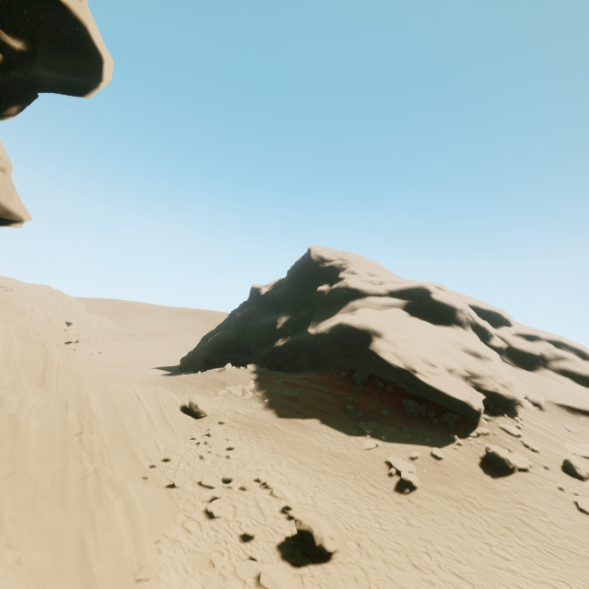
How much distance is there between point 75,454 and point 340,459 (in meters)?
11.6

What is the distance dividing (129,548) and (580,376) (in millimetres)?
38031

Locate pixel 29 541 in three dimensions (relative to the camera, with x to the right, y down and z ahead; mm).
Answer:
(-5896, 5506, 6562)

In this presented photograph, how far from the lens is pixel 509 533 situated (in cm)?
1122

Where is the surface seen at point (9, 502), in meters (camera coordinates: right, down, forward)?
(-6.60, 4.81, 6.82)

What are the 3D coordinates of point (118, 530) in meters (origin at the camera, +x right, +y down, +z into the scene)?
(-4.97, 6.66, 8.31)

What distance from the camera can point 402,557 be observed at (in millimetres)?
9422

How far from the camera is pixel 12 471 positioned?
723 centimetres

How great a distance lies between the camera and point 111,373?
115 ft

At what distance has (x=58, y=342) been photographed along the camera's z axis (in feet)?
69.5

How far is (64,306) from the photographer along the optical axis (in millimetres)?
62781

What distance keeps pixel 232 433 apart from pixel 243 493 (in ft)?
21.6

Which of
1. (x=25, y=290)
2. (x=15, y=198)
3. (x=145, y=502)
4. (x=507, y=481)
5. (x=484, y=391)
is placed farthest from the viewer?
(x=25, y=290)

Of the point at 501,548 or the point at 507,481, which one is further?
the point at 507,481

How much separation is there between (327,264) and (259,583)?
3814 cm

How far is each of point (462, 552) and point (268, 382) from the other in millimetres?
19149

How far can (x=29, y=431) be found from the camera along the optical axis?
8641mm

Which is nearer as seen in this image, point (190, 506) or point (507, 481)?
point (190, 506)

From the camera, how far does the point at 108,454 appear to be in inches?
460

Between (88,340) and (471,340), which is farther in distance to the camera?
(88,340)

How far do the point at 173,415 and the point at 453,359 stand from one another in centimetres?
2023

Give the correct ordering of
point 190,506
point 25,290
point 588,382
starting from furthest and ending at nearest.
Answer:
point 25,290, point 588,382, point 190,506

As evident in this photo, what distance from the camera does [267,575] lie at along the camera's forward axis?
7.99 metres
